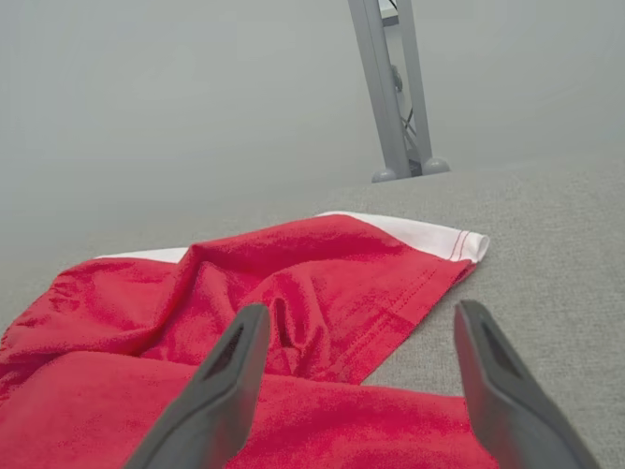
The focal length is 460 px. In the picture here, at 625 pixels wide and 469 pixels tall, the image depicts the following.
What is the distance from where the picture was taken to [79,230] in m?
0.852

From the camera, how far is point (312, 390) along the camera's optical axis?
0.596 feet

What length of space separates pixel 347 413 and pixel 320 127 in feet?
1.775

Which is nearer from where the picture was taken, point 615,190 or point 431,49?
point 615,190

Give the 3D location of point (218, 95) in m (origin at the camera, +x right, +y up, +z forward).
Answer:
(-0.131, 0.197, 0.667)

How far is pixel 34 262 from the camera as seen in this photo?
447 millimetres

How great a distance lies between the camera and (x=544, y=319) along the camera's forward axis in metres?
0.207

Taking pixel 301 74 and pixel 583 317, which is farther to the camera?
pixel 301 74

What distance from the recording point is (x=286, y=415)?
175mm

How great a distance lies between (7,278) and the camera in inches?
17.02

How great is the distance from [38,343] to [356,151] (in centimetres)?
51.1

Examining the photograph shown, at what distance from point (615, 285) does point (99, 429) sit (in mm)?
242

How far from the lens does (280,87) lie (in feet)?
2.116

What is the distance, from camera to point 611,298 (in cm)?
20.6

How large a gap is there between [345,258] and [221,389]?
0.195m

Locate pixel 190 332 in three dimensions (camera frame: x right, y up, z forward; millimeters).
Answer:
(-63, -51, 246)

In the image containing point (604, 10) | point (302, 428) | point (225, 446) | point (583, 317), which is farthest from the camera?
point (604, 10)

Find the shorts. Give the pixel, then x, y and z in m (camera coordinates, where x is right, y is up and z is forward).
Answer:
[282,388], at (-0.012, -0.061, 0.185)
